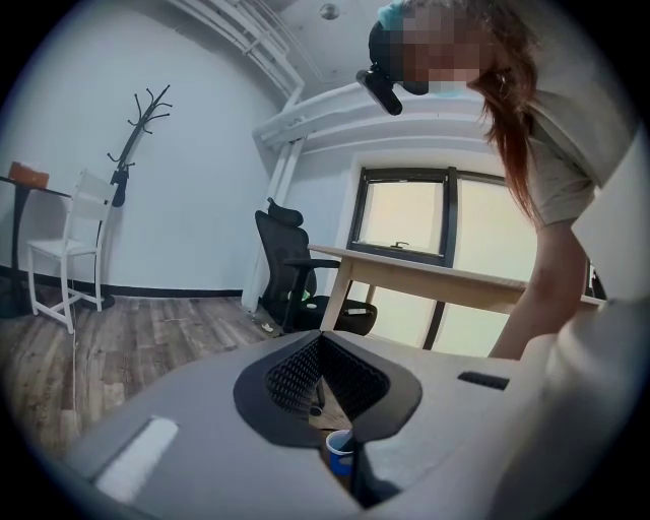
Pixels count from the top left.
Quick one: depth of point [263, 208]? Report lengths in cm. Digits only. 159.2
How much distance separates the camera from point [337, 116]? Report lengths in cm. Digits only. 110.1
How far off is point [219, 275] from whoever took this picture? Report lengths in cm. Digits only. 155.6
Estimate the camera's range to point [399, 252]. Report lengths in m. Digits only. 1.312
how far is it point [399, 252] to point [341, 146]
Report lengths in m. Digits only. 1.260
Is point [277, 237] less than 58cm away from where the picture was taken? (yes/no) no
